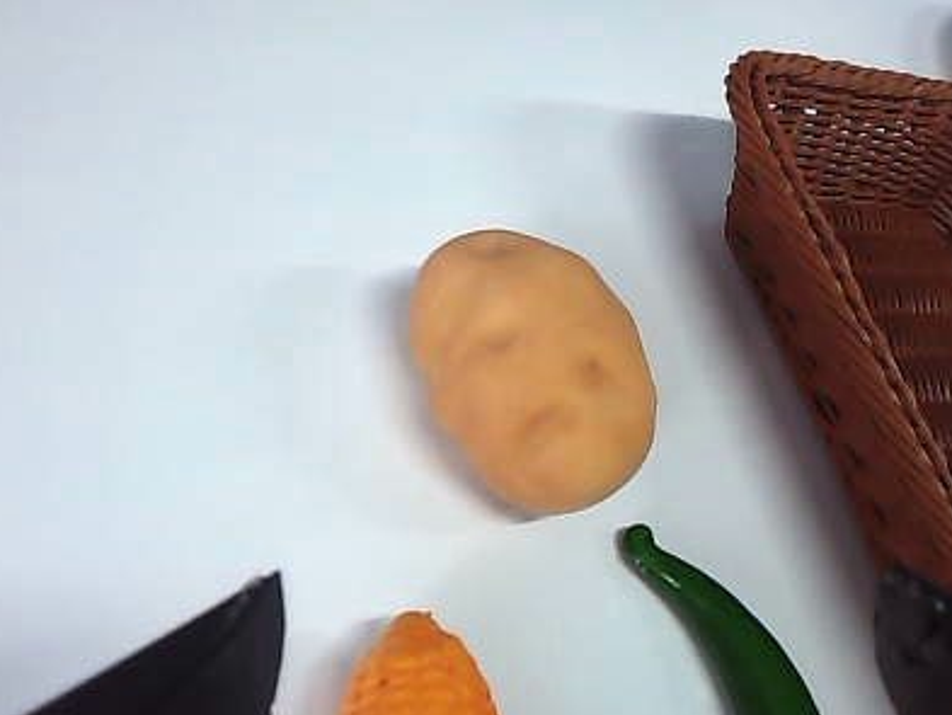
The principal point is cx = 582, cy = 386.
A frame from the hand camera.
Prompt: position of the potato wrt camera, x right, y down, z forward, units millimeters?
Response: (-15, -9, 301)

